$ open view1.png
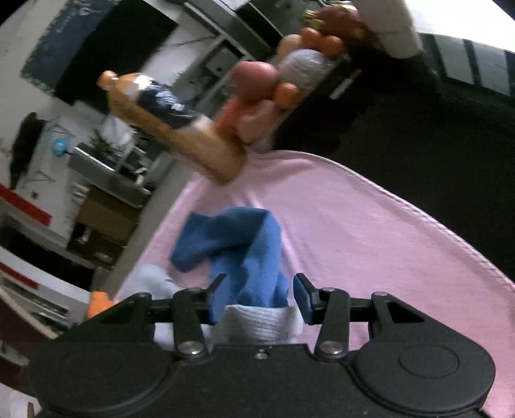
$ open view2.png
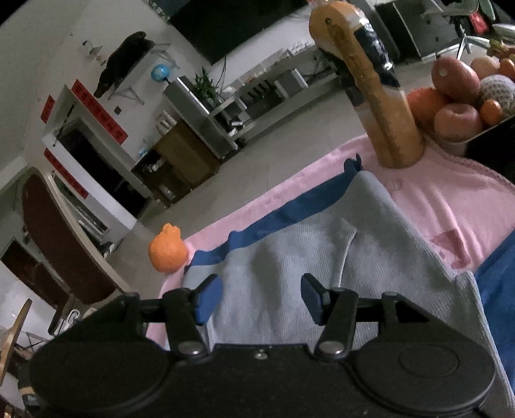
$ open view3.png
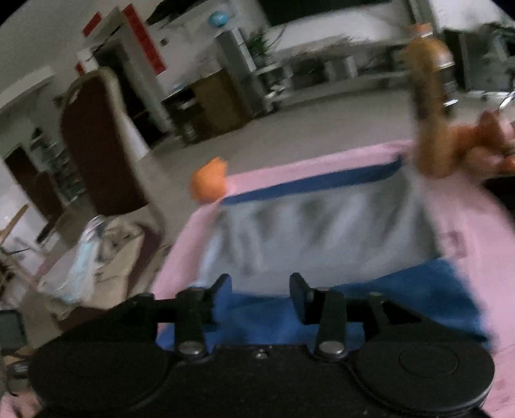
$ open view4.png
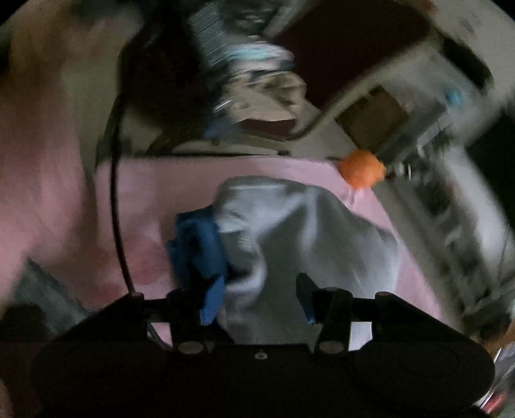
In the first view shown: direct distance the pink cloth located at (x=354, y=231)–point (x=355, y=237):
0.7 cm
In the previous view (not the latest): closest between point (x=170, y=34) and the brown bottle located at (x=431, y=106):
the brown bottle located at (x=431, y=106)
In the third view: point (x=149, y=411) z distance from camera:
3.2 cm
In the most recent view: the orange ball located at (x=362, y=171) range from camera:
51.6 cm
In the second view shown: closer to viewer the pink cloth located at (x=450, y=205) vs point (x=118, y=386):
point (x=118, y=386)
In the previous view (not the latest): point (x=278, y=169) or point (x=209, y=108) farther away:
point (x=209, y=108)
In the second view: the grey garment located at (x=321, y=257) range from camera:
29.3 cm
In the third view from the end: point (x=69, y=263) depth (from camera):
51.3 cm
